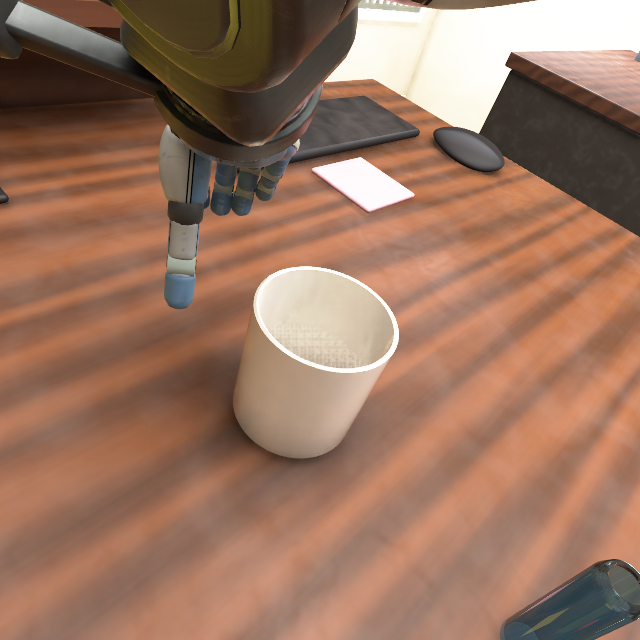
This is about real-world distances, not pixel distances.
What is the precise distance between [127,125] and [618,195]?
1.313m

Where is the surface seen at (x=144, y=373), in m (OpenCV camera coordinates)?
(-0.122, 0.037, 0.354)

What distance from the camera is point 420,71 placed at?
10.042 ft

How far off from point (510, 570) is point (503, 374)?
18.0 cm

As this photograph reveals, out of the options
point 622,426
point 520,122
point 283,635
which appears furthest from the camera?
point 520,122

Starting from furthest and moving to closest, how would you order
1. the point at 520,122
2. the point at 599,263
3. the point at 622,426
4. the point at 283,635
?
the point at 520,122 > the point at 599,263 > the point at 622,426 > the point at 283,635

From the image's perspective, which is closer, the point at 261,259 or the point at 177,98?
the point at 177,98

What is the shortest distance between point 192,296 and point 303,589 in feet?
0.565

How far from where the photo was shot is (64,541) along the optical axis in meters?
0.265

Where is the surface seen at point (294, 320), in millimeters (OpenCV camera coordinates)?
(-18, 0, 362)

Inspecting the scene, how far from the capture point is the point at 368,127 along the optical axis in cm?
76.3

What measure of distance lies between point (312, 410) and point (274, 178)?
0.470 ft

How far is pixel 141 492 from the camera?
0.966ft

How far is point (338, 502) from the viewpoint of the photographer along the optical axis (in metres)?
0.324

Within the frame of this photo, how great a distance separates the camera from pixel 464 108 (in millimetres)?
2959

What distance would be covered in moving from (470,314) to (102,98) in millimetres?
507

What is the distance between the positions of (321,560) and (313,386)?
10.3 cm

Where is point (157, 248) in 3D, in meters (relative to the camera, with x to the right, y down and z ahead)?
(-0.145, -0.064, 0.454)

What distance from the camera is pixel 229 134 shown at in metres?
0.167

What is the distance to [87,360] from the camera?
0.349m

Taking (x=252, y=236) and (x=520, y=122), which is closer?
(x=252, y=236)

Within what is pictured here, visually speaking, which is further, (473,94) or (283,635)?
(473,94)

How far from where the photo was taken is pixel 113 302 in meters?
0.394
